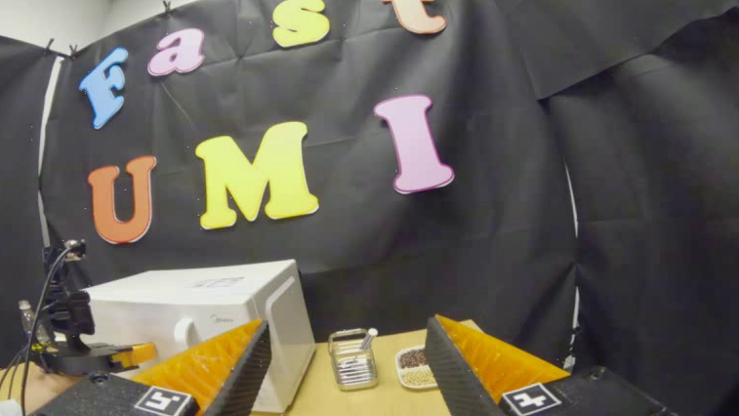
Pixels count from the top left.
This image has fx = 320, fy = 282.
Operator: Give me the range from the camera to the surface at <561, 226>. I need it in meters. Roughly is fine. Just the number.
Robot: 0.80
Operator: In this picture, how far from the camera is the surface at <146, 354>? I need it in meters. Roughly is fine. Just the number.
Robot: 0.33
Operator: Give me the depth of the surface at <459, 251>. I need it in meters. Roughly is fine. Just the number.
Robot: 0.82
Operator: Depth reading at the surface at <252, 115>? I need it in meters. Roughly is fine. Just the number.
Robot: 0.87
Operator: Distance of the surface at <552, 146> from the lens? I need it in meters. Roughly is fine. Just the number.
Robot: 0.82
